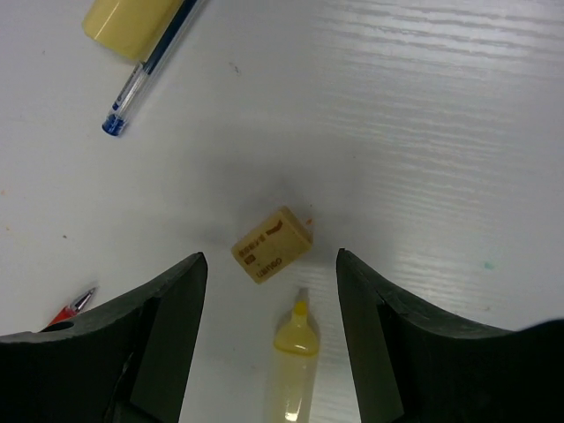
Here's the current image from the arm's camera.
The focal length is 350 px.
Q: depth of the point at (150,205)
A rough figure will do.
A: 18 cm.
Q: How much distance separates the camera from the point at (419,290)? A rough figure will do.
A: 17 cm.
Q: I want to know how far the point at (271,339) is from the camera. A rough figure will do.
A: 19 cm.
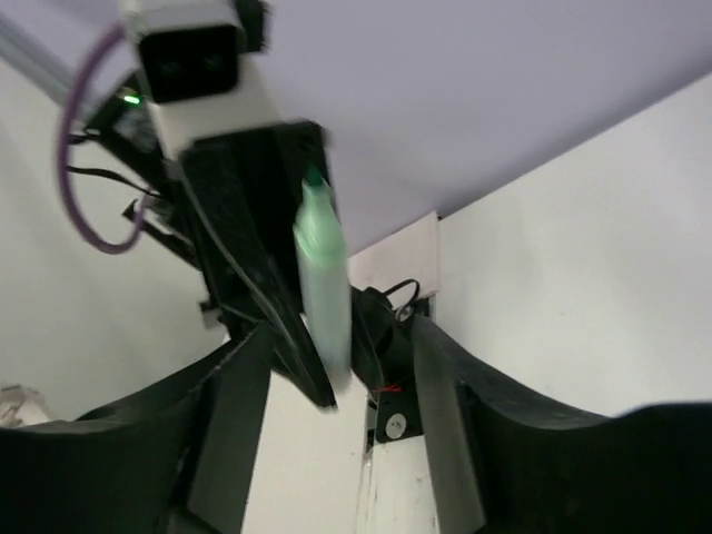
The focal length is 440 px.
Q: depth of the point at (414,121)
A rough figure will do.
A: 64 cm.
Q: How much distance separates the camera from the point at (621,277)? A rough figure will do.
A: 44 cm.
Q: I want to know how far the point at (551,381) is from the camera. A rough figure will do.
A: 43 cm.
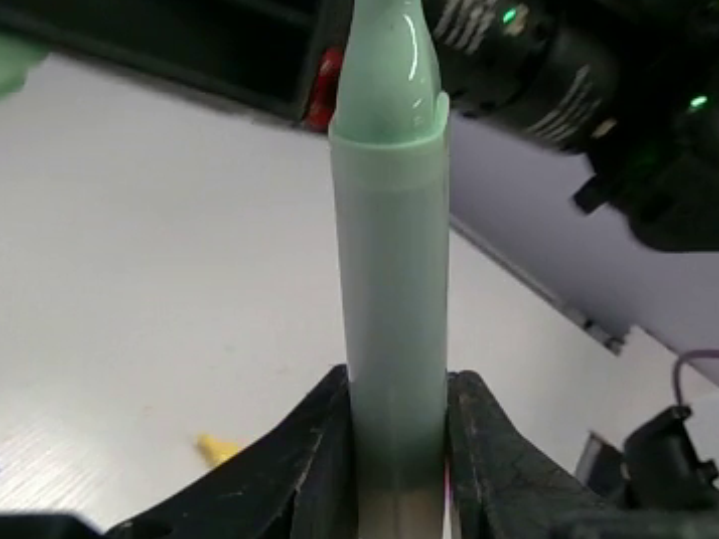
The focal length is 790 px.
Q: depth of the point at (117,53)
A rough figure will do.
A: 18 cm.
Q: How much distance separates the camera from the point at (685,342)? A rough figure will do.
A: 81 cm.
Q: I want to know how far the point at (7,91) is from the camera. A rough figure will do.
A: 18 cm.
